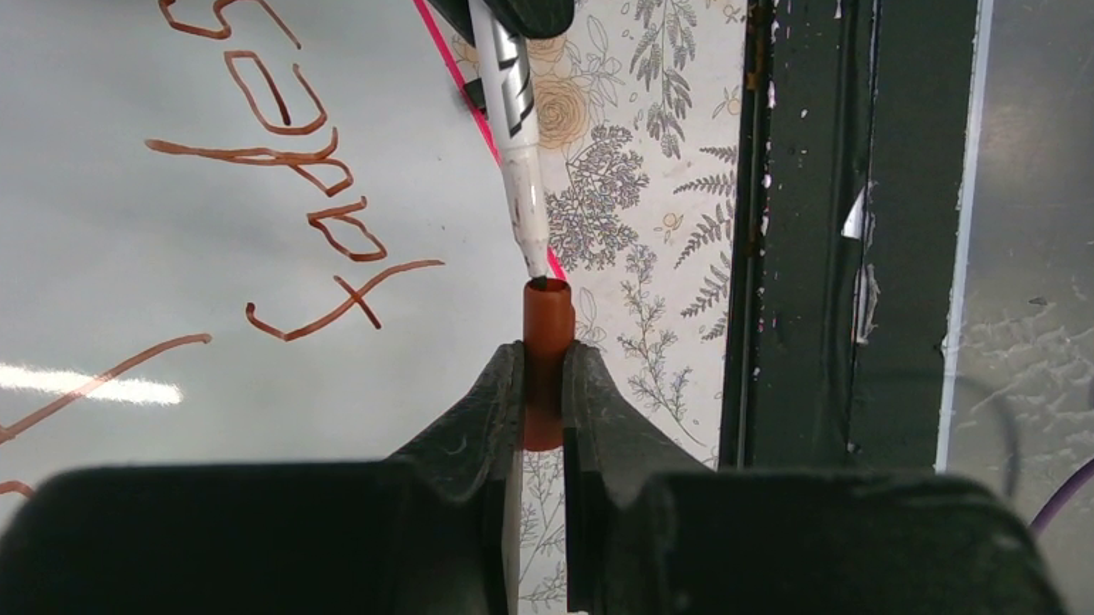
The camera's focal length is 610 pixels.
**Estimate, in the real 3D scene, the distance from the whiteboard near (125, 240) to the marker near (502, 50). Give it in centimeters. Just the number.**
14.8

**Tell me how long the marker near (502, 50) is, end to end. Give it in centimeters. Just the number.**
5.4

